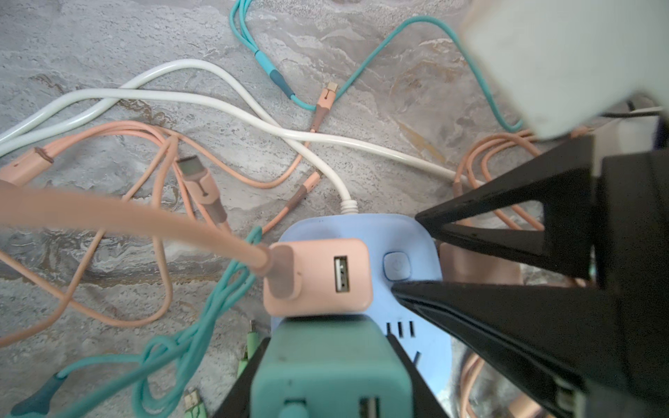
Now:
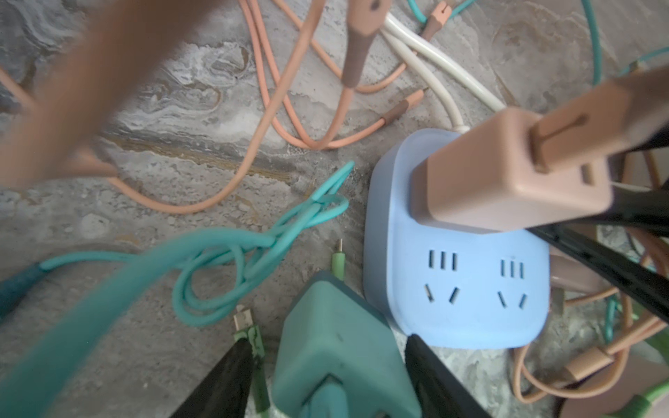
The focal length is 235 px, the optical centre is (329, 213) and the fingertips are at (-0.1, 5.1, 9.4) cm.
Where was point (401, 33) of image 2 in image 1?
[288, 136]
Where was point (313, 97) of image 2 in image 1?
[229, 205]
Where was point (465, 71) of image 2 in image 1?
[358, 139]
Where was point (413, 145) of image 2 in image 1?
[290, 238]
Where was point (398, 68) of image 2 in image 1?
[296, 158]
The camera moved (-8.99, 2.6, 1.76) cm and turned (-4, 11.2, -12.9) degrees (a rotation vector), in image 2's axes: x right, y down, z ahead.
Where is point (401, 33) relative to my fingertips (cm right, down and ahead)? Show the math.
In image 1: (288, 136)
Lens distortion: small
Corrected for the turn = (288, 136) rotated by (4, -11.2, 12.9) degrees = (259, 100)
Disparity in x = 259 - 401 = -142 px
Pixels from centre = 259 - 329 = -70 px
Depth = (focal length × move right - pixels from centre × move ahead) / disparity = (235 × (-8.99) - (-70) × 1.76) / (-142) = (-2112.65 - (-123.2)) / (-142) = -1989.45 / (-142) = 14.0 cm
Right of the camera ≈ 4.3 cm
Down from the camera ≈ -10.0 cm
Offset = (right, down, depth) - fingertips = (4.3, -10.0, 14.0) - (-0.1, 5.1, 9.4) = (4.4, -15.1, 4.6) cm
Is that point where the fingertips would close? no
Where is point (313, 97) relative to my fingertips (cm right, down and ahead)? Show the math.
In image 1: (229, 205)
Lens distortion: small
Corrected for the turn = (229, 205) rotated by (4, -11.2, 12.9) degrees = (175, 156)
Disparity in x = 175 - 313 = -138 px
Pixels from centre = 175 - 329 = -154 px
Depth = (focal length × move right - pixels from centre × move ahead) / disparity = (235 × (-8.99) - (-154) × 1.76) / (-138) = (-2112.65 - (-271.04)) / (-138) = -1841.61 / (-138) = 13.3 cm
Right of the camera ≈ -0.9 cm
Down from the camera ≈ -6.2 cm
Offset = (right, down, depth) - fingertips = (-0.9, -6.2, 13.3) - (-0.1, 5.1, 9.4) = (-0.8, -11.3, 3.9) cm
Is that point where the fingertips would close? no
